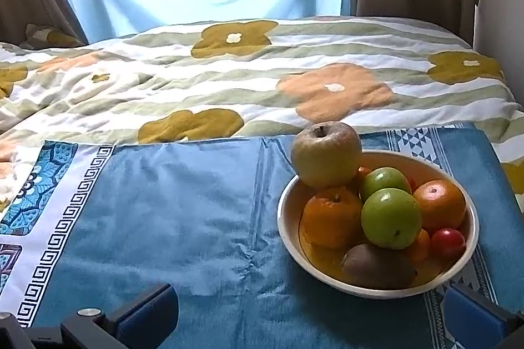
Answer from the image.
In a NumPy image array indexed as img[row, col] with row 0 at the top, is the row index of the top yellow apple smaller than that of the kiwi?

Yes

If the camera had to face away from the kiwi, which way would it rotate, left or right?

Left

